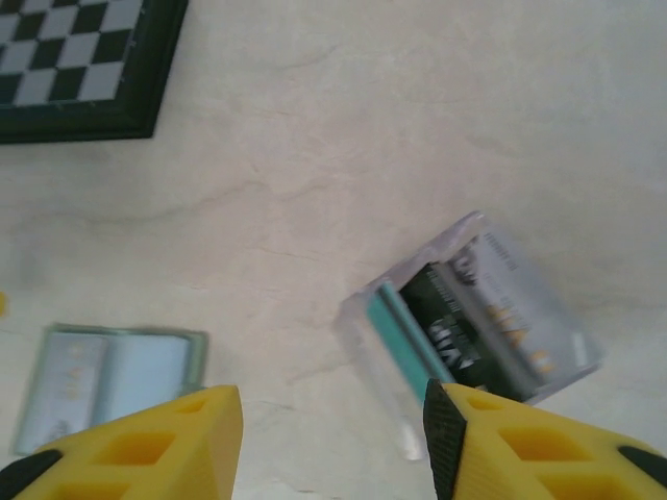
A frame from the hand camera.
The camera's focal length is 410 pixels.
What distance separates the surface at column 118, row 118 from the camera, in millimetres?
377 millimetres
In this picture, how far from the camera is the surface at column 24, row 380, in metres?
0.354 metres
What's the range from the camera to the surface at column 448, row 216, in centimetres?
30.5 centimetres
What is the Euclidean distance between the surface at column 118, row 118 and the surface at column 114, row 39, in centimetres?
8.6 centimetres
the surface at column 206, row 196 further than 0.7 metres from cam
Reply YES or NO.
NO
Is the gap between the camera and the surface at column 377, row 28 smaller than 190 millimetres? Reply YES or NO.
NO
